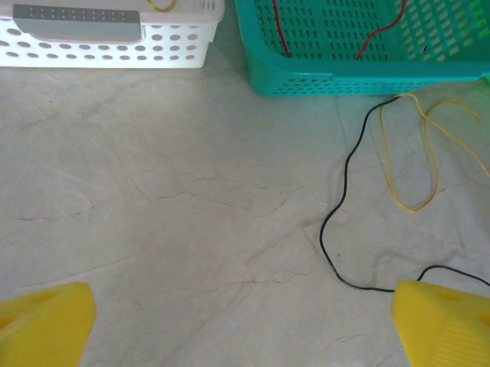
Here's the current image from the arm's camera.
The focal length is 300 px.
(1) If the gripper's fingertips can go 90 centimetres, is the teal basket at pixel (439, 42) close enough to reach in a straight line? Answer yes or no.
Solution: yes
(2) Horizontal direction for moving the white basket at pixel (176, 37) to the teal basket at pixel (439, 42)? (left/right)
Solution: right
(3) which vertical way in the frame should the gripper move to stay clear of the white basket at pixel (176, 37)?
Solution: down
